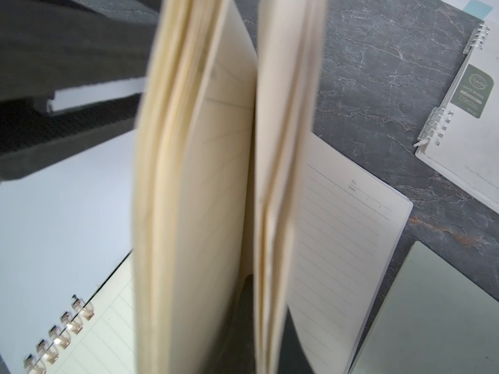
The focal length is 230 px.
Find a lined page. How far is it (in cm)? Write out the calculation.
Position in the image: (354, 214)
Opposite edges: (295, 251), (388, 263)
Size in pixels = sqrt((388 - 295)^2 + (263 - 251)^2) = 94 px
Actual size ≈ 8.0 cm
Distance = focal length * actual size / size in pixels = 230 * 8.0 / 94 = 19.6 cm
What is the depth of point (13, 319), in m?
0.169
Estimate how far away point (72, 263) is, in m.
0.183
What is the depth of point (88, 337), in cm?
16.7
